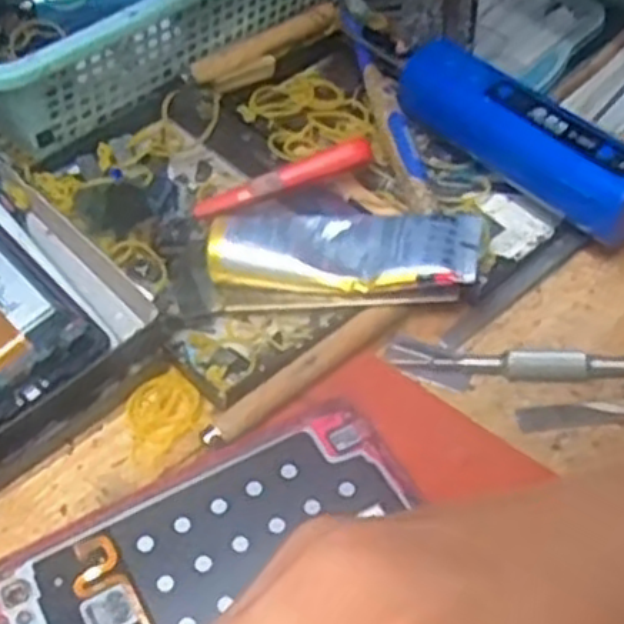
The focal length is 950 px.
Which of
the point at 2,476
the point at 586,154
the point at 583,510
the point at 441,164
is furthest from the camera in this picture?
the point at 441,164

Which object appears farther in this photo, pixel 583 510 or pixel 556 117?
pixel 556 117

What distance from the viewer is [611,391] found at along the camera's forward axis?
385mm

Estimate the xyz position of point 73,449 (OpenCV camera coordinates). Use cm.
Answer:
(-9.6, 5.5, 37.6)

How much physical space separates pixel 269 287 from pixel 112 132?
0.139m

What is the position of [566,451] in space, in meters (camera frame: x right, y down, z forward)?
(0.099, 0.055, 0.368)

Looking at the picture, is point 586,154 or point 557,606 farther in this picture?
point 586,154

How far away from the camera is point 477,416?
38.1 cm

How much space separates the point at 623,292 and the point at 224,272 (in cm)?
17.5

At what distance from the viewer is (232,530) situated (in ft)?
1.131

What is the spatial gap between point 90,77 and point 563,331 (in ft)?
0.810

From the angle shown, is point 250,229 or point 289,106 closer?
point 250,229

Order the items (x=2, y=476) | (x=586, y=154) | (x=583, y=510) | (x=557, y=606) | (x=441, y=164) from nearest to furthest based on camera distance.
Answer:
(x=557, y=606)
(x=583, y=510)
(x=2, y=476)
(x=586, y=154)
(x=441, y=164)

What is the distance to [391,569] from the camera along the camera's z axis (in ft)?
0.555

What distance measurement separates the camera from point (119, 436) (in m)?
0.378

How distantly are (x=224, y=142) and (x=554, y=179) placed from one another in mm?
160

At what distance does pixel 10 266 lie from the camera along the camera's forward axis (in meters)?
0.387

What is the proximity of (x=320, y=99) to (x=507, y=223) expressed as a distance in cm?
12.0

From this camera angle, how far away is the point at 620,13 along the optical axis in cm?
71.8

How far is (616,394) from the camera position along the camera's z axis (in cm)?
38.5

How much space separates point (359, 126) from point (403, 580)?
1.136ft

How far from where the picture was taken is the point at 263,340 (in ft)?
1.315

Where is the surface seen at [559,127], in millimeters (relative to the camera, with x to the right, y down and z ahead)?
(107, -79, 416)
